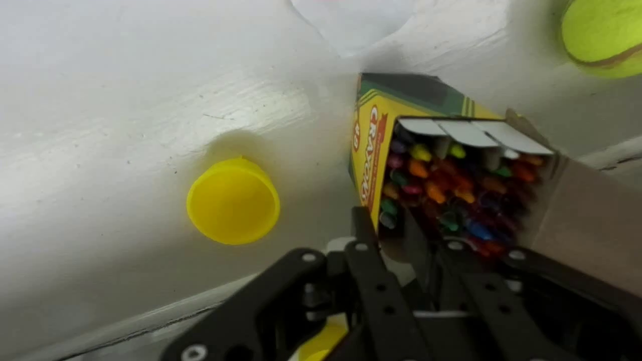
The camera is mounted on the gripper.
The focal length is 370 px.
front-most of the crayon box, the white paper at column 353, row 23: the crayon box
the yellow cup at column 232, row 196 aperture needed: 6 cm
